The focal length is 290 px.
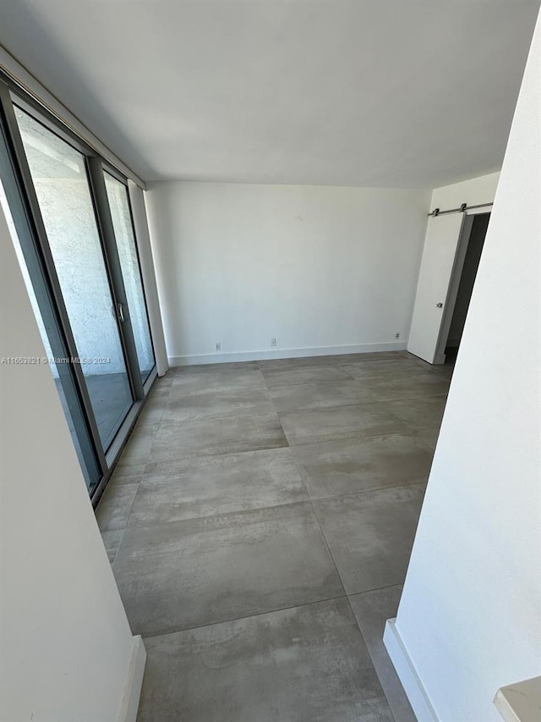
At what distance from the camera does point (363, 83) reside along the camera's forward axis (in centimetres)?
150

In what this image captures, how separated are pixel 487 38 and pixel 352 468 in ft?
8.24

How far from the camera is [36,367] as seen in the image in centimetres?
70

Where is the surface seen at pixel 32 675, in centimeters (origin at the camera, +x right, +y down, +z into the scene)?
(-49, 65, 59)

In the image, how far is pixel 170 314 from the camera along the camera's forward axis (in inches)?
165

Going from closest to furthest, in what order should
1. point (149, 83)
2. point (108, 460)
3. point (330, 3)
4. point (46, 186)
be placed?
point (330, 3)
point (149, 83)
point (46, 186)
point (108, 460)

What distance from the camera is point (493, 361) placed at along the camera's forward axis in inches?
27.4

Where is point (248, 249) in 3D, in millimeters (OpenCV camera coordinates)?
(-305, -1581, 4074)

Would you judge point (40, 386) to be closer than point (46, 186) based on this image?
Yes

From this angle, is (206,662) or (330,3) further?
(206,662)

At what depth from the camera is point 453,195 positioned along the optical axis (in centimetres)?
391

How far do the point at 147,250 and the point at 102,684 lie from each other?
375cm

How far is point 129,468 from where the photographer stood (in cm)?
236

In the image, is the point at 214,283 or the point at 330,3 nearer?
the point at 330,3

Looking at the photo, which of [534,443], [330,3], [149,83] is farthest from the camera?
[149,83]

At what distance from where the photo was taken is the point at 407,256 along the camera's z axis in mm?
4539

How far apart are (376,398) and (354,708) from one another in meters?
2.72

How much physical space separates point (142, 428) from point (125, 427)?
6.2 inches

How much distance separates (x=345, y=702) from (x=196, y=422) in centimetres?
226

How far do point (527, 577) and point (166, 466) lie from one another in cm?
228

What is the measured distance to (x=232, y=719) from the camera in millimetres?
1082

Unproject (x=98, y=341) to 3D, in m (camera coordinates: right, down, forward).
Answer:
(-1.48, -0.17, 2.48)

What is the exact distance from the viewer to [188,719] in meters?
1.08
